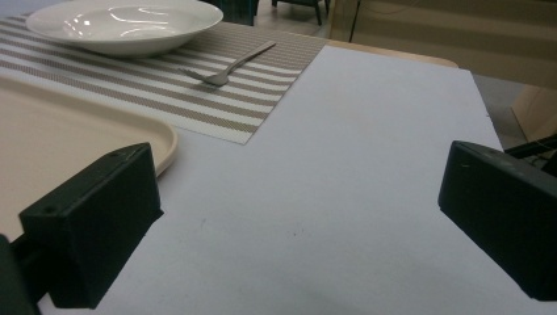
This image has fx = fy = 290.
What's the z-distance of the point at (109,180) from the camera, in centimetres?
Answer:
6.4 cm
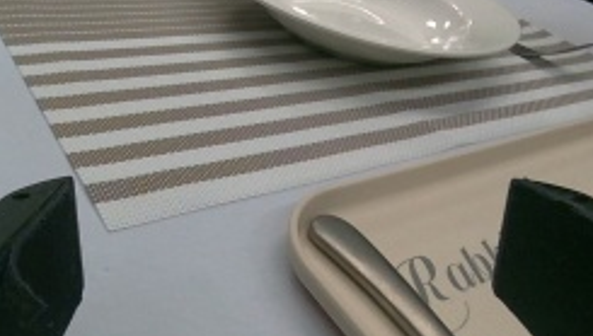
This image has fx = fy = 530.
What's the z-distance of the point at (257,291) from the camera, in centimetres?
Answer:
17.6 cm
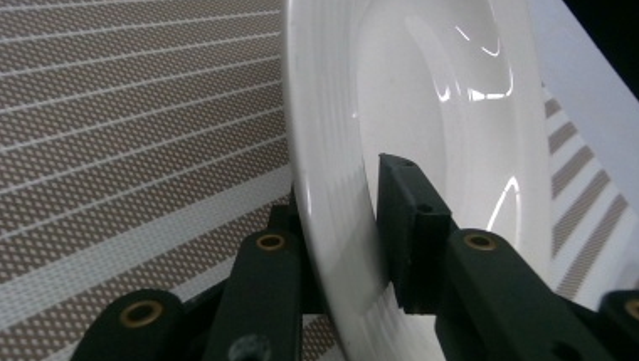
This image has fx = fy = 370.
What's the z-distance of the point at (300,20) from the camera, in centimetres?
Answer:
8.0 cm
